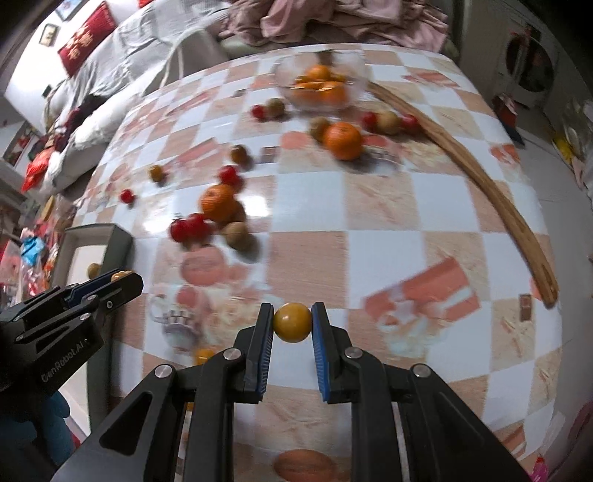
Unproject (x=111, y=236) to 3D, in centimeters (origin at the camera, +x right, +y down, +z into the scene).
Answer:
(-21.0, -2.0, 20.5)

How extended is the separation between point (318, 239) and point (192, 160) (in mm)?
201

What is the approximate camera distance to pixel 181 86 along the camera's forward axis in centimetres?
37.5

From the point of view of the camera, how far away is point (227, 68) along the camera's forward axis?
346 millimetres

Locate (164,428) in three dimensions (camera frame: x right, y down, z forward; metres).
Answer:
(-0.034, 0.047, 0.041)

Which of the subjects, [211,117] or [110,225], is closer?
[110,225]

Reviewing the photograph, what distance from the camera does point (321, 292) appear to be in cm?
17.4

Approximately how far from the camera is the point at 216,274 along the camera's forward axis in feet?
0.65

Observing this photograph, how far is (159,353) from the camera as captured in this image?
18.4 cm

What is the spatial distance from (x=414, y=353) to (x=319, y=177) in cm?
17.6

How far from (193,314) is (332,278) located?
127mm

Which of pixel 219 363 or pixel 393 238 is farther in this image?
pixel 393 238

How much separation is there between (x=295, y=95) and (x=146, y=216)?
0.23 meters

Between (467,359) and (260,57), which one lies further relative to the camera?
(260,57)

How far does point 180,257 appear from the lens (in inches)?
8.41

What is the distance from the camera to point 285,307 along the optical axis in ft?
0.39

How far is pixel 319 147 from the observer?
8.76 inches

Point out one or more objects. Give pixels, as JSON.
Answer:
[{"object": "long curved wooden stick", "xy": [481, 182]}]
